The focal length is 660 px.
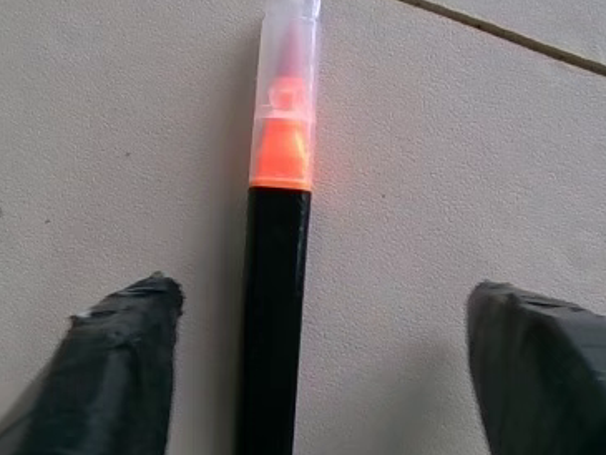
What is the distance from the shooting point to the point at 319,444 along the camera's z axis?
10.5 centimetres

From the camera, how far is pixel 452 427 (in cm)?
10.7

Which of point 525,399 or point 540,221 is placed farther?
point 540,221

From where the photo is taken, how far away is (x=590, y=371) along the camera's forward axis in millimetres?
69

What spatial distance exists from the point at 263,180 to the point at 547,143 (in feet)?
0.169

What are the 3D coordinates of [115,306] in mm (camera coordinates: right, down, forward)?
(-29, 12, 100)

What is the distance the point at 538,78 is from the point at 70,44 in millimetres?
84

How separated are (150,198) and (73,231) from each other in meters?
0.014

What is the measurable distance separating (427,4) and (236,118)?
0.135ft

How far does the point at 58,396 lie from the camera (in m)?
0.066

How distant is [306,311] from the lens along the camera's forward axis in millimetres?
109

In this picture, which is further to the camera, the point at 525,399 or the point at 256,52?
the point at 256,52

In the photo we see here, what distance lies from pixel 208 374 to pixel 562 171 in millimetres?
71

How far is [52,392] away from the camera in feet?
0.216

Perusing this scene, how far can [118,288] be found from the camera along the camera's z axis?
0.108 metres

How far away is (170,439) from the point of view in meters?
0.102

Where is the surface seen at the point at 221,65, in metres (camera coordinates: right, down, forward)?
(-0.014, -0.028, 0.116)

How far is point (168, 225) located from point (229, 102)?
0.079 ft

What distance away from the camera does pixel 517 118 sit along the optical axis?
120 millimetres

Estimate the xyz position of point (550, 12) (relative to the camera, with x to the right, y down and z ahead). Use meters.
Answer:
(0.045, -0.039, 0.124)

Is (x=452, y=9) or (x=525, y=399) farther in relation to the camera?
(x=452, y=9)
